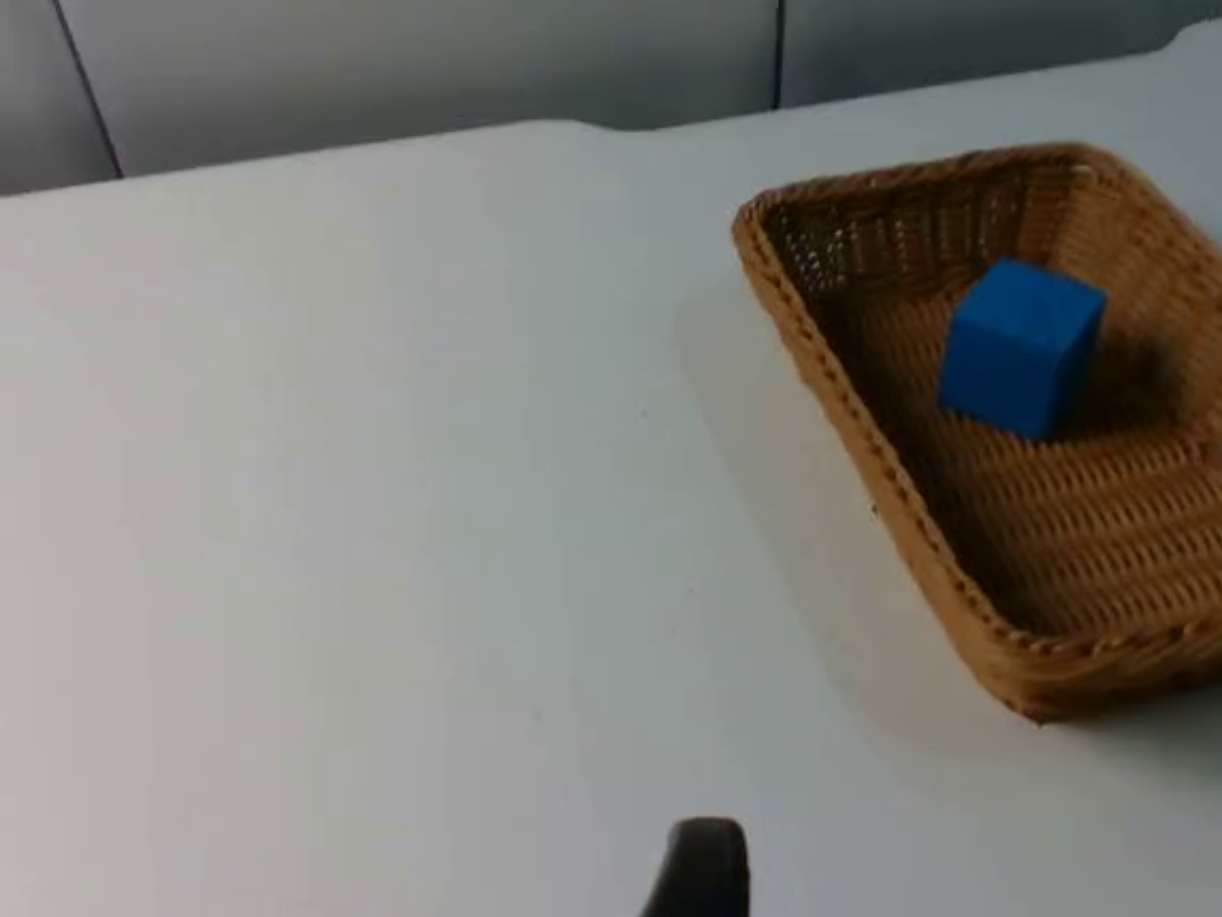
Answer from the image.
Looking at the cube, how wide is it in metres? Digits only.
0.06

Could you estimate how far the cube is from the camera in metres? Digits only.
0.55

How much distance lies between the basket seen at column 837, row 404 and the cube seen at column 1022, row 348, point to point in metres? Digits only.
0.09

